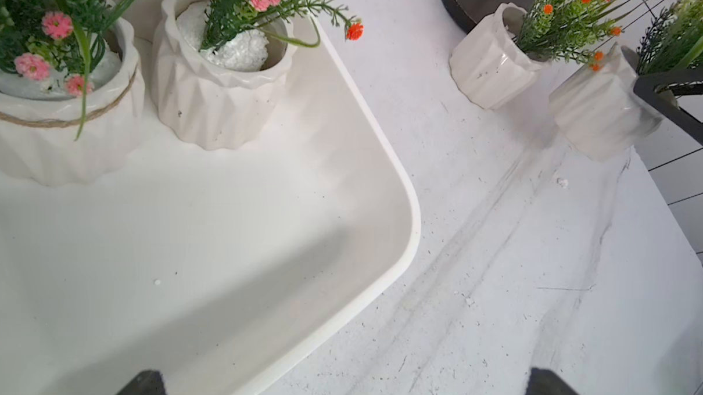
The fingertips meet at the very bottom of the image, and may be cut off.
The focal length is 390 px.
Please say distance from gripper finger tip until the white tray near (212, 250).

Right now, the white tray is 193 millimeters from the gripper tips.

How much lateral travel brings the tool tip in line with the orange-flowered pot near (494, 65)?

Relative to the jaws, the side-to-side position of the orange-flowered pot is 171 millimeters right.

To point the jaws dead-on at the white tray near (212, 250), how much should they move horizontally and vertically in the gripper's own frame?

The alignment correction needed for the white tray near (212, 250) in gripper coordinates is 86 millimeters left and 81 millimeters down.

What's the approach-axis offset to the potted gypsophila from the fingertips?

The potted gypsophila lies ahead of the gripper tips, along the gripper axis, by 304 millimeters.

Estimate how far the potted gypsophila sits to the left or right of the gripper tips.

In the left-right direction, the potted gypsophila is displaced from the claw by 258 millimeters right.

